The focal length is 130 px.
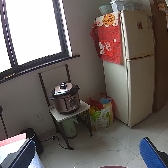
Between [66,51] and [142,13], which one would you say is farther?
[66,51]

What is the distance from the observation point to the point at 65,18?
140.9 cm

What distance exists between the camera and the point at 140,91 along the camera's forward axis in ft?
4.585

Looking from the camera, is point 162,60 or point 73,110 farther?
point 162,60

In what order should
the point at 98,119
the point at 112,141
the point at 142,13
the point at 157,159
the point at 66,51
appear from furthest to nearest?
1. the point at 66,51
2. the point at 98,119
3. the point at 112,141
4. the point at 142,13
5. the point at 157,159

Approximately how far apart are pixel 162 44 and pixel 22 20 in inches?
68.81

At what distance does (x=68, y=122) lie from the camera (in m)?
1.435

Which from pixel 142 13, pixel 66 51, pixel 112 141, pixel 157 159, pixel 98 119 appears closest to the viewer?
pixel 157 159

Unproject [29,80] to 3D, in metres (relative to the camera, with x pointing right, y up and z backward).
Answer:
(-0.607, 0.057, -1.364)

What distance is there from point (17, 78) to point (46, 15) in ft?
2.820

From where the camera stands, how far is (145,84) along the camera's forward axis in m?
1.412

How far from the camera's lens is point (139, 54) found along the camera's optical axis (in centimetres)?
124.8

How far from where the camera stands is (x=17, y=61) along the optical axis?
4.459 feet

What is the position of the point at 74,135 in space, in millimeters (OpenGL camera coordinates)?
(-119, -641, -1517)

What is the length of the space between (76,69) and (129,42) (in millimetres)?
741

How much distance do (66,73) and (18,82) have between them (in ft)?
1.905

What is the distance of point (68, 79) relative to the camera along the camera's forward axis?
1.598 meters

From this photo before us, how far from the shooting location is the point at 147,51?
130.5 cm

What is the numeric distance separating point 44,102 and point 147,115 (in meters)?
1.382

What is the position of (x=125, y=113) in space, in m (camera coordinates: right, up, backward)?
(0.513, -0.355, -1.508)

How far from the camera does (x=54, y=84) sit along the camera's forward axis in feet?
5.003

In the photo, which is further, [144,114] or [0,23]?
[144,114]

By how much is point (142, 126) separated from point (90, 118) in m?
0.695
